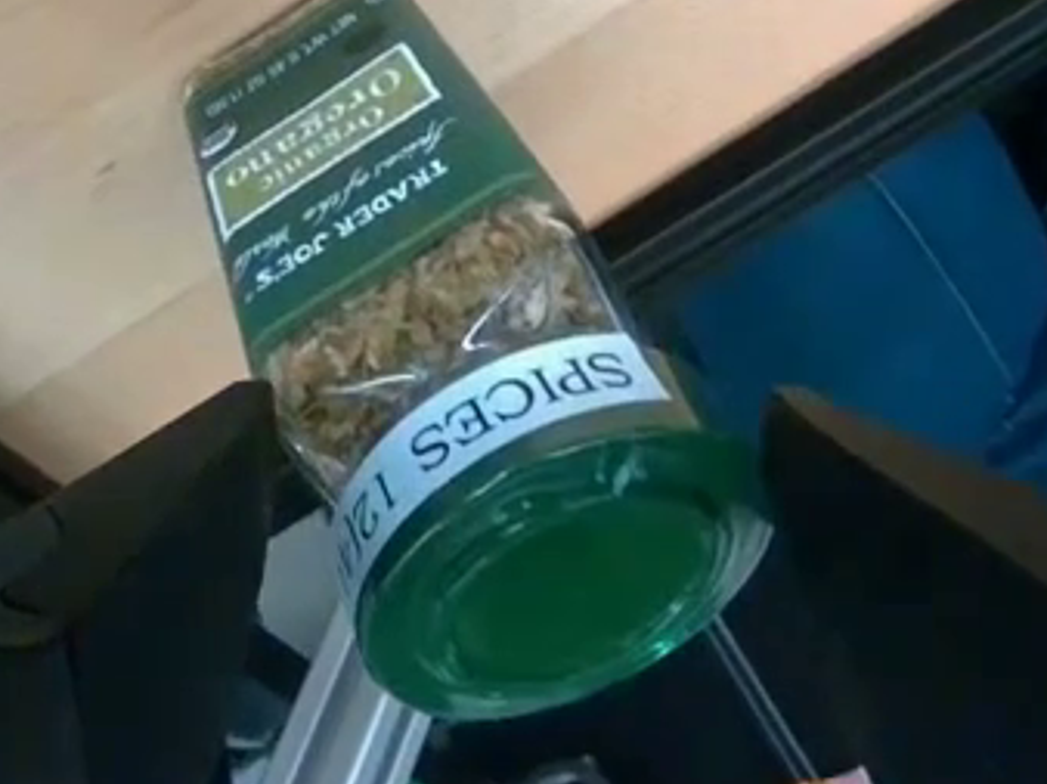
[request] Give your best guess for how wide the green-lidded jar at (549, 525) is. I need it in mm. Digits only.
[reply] 40
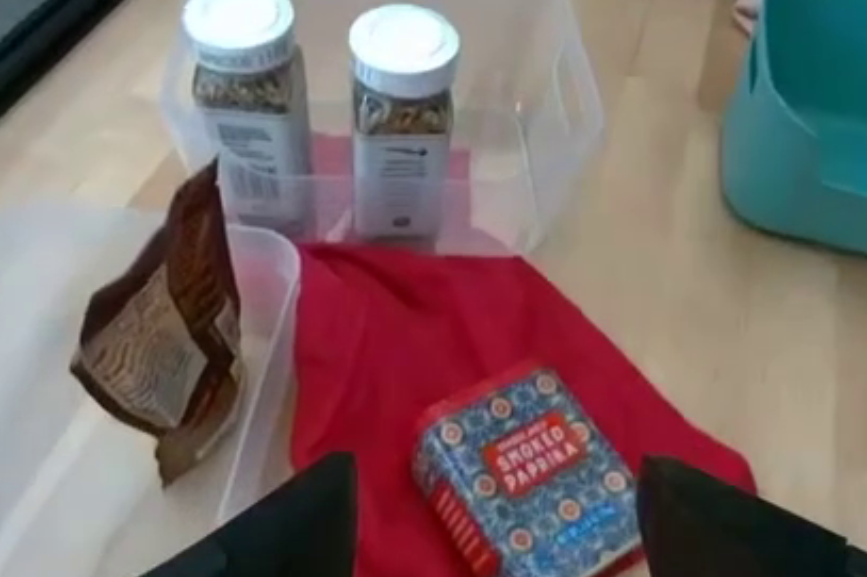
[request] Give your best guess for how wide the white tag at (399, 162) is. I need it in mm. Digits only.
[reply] 39
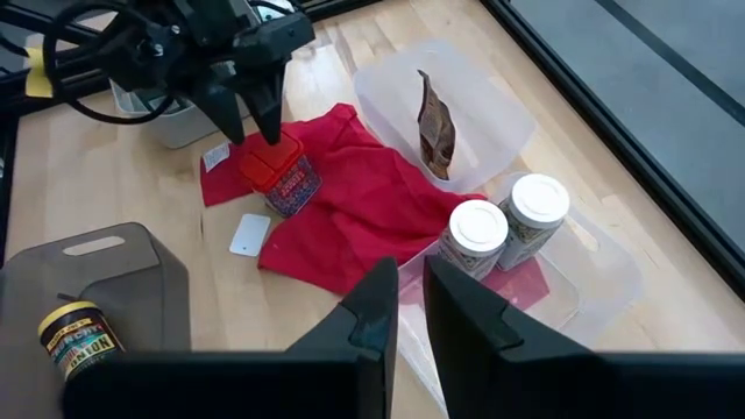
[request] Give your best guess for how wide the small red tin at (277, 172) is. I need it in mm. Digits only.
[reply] 63
